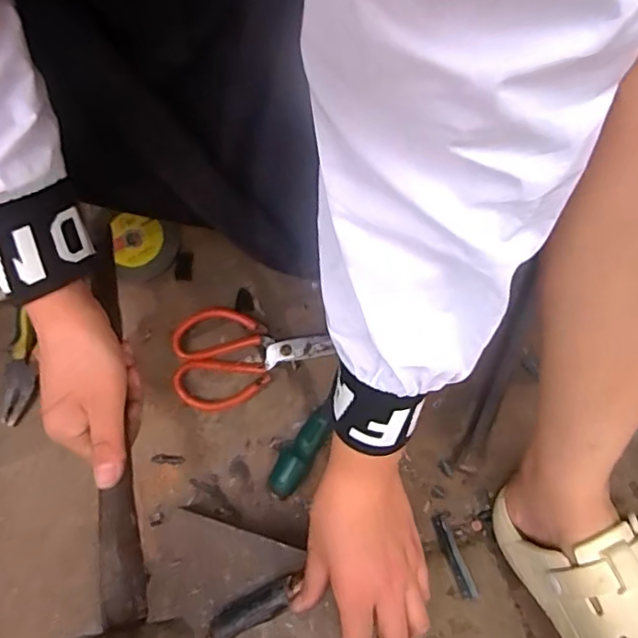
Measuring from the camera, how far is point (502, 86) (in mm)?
199

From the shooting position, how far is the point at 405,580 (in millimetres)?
397

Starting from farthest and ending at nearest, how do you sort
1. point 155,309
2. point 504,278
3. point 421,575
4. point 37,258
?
1. point 155,309
2. point 421,575
3. point 37,258
4. point 504,278

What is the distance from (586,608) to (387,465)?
0.177m

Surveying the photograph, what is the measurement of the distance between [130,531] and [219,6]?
35.6cm

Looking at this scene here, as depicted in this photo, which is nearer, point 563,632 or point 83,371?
point 83,371

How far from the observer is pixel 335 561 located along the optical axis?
0.390 meters

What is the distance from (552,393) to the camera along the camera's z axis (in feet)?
1.279

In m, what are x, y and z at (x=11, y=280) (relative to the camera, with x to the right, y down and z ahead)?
(-0.197, -0.024, 0.367)

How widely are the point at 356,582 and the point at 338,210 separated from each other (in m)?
0.254

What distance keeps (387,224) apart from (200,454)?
1.259 ft

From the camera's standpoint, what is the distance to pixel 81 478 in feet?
1.934

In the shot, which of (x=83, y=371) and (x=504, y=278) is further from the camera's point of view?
(x=83, y=371)

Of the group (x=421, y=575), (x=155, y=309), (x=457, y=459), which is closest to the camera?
(x=421, y=575)

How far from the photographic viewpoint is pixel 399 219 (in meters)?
0.268

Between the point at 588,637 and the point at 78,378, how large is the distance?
0.399 metres

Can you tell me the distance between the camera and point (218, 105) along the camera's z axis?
44.0cm

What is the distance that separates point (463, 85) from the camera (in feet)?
0.657

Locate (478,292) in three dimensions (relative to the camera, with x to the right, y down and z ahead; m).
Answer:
(0.080, -0.013, 0.289)

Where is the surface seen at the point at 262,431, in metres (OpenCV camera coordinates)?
(-0.057, 0.114, 0.579)

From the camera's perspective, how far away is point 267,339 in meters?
0.606

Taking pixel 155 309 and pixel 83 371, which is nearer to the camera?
pixel 83 371

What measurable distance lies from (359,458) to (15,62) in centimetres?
32.9
